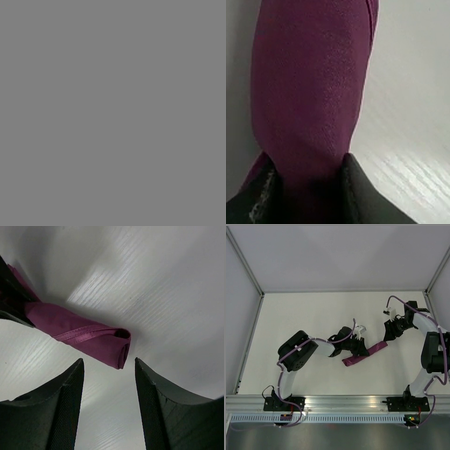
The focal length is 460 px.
The napkin located at [316, 35] is how far from the camera? No need to be exact. Tell me briefly. Roughly 5 inches from the viewpoint.
Check whether the point at [420, 194] lies at a greater depth than the point at [344, 145]. Yes or no? Yes.
In the actual world, the point at [295, 134] is how far from the napkin located at [316, 35]? No need to be exact. Tell me briefly. That's roughly 1 inch.
Straight-line distance, the point at [330, 176] to the point at [420, 194]? No need to be exact. Tell me briefly. ~3 inches
What depth does the camera see the point at [315, 181] at? No need to be exact. Tell me briefly. I'd estimate 5 inches.
Is the point at [330, 176] at less than 2.6 inches from the camera? Yes or no? No.
what is distance of the point at [325, 9] to the camera
No need to be exact. Tell me briefly. Maybe 5 inches.
